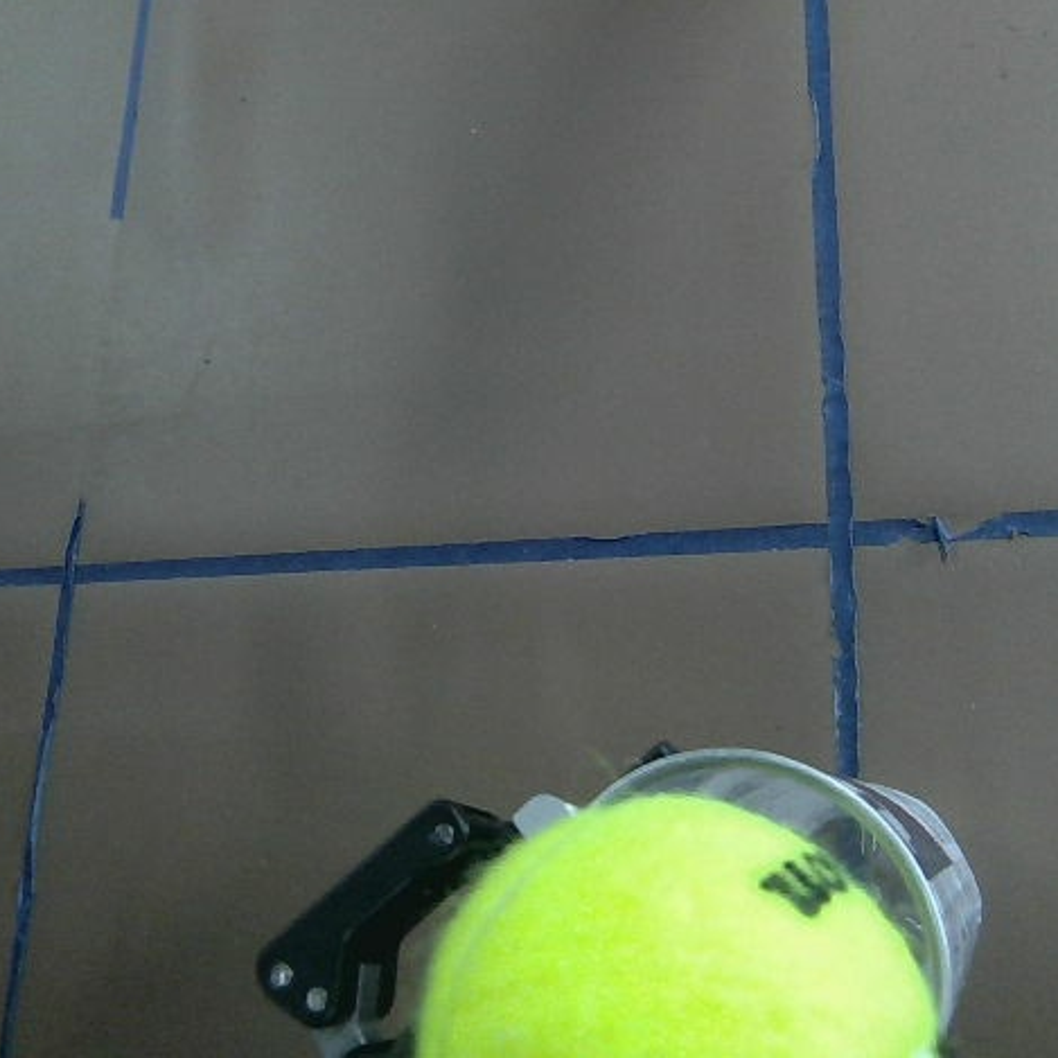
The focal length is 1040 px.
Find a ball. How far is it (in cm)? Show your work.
Location: (659, 923)
Edges: (447, 926), (894, 926)
Apparent size = 894 − 447 = 447 px
Physical size ≈ 6.4 cm
Depth = focal length × physical size ÷ apparent size = 1040 × 6.4 ÷ 447 = 14.9 cm
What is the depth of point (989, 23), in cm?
43.2
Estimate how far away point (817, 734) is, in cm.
39.6
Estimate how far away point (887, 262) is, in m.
0.426
